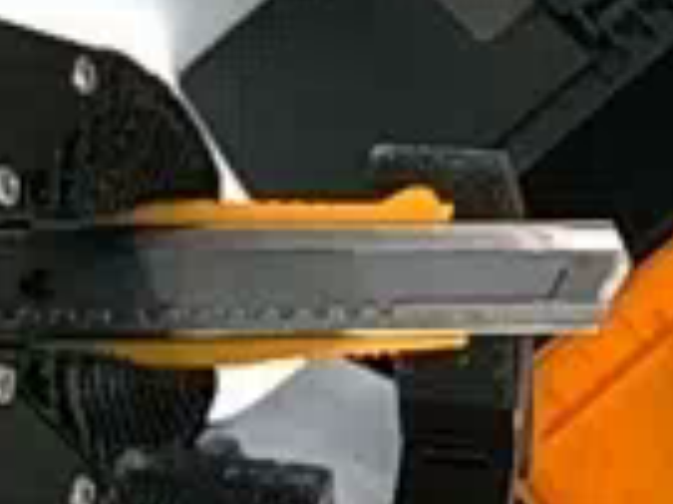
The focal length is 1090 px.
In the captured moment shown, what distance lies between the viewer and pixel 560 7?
0.40 m

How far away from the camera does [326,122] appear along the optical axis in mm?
436

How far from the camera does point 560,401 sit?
22.57 inches

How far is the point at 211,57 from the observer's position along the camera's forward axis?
47.9 cm

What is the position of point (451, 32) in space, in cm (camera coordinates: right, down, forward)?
(4.6, -8.6, 42.5)

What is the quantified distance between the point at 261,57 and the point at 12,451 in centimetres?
33.3

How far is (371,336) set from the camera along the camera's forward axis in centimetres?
20.1

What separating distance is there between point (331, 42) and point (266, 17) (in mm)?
37

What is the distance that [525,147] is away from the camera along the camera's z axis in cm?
39.3

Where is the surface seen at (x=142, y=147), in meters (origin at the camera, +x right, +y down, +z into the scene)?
(-0.029, -0.016, 0.176)

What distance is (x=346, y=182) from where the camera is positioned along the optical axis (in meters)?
0.42

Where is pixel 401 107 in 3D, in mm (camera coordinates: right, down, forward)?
(27, -56, 423)

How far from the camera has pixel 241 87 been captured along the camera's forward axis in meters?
0.46

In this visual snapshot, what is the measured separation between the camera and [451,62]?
0.42m
